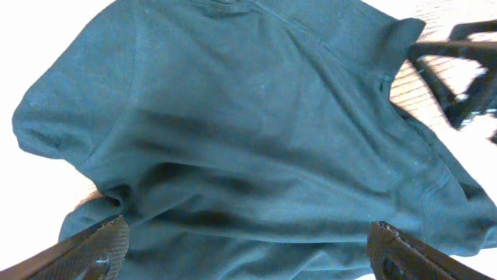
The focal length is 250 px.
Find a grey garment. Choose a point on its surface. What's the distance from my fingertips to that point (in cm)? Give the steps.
Where the fingertips would meet: at (246, 230), depth: about 9.5 cm
Grey garment: at (210, 102), depth: about 27.6 cm
Ahead = object depth - fingertip depth = 27.6 - 9.5 = 18.1 cm
Right of the fingertips: about -4.2 cm
Down from the fingertips: about -7.6 cm
Straight-line distance = sqrt(ahead^2 + right^2 + down^2) = sqrt(18.1^2 + (-4.2)^2 + (-7.6)^2) = 20.1 cm
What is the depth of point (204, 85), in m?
0.273
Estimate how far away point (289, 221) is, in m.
0.303
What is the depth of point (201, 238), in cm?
29.6
